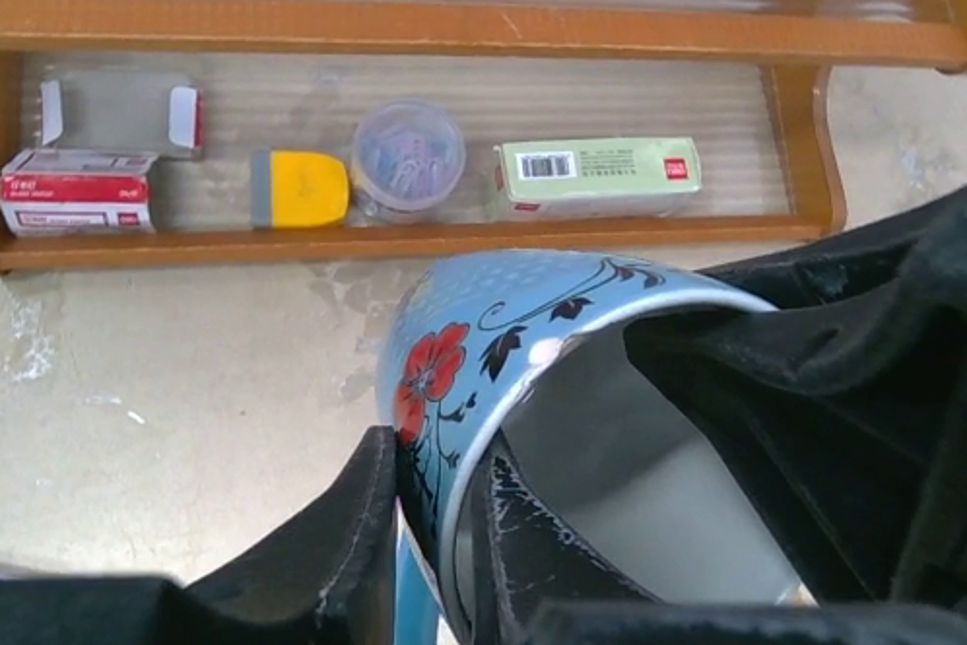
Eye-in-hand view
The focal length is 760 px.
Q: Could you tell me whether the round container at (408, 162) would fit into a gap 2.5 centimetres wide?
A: no
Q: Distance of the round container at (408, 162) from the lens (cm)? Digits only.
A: 42.1
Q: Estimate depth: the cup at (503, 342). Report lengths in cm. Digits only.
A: 12.4
